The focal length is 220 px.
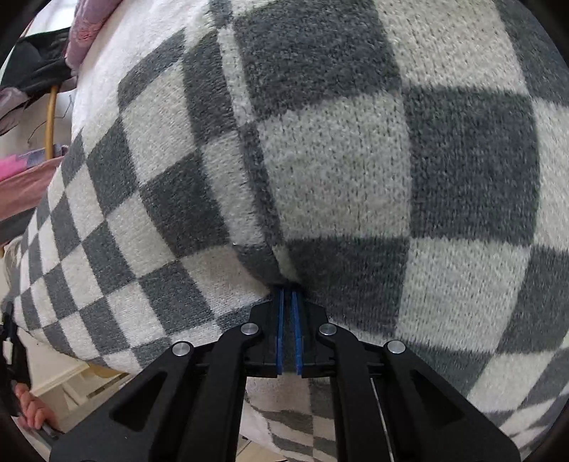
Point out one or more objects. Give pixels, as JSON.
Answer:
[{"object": "knitted sweater", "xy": [338, 170]}]

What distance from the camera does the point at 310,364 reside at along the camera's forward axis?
0.053 meters
